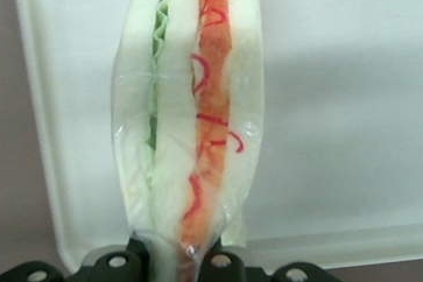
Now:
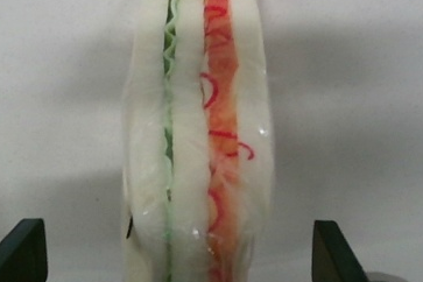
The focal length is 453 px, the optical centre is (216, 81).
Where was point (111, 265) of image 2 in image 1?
hidden
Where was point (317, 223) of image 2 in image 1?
on the gripper
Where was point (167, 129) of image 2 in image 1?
moved
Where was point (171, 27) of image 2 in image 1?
moved
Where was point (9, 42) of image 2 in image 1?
[92, 9]
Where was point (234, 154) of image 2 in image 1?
moved
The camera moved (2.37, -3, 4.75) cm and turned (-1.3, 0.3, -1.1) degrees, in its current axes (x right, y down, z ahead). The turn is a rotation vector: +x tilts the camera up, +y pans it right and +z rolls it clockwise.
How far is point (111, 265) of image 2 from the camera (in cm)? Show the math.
In image 1: hidden, so can't triangulate
Depth ≈ 23.6 cm
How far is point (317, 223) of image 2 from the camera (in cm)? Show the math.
In image 1: it moves with the camera, so can't triangulate
Depth ≈ 14.2 cm
